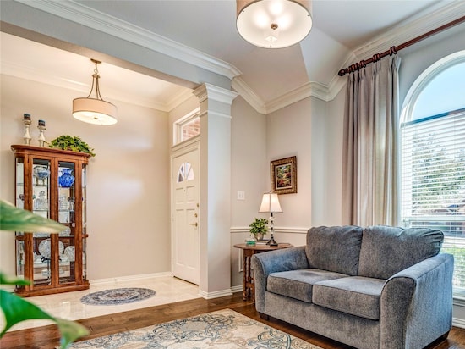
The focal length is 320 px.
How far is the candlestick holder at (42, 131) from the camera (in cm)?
415.2
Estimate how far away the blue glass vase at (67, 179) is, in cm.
426.6
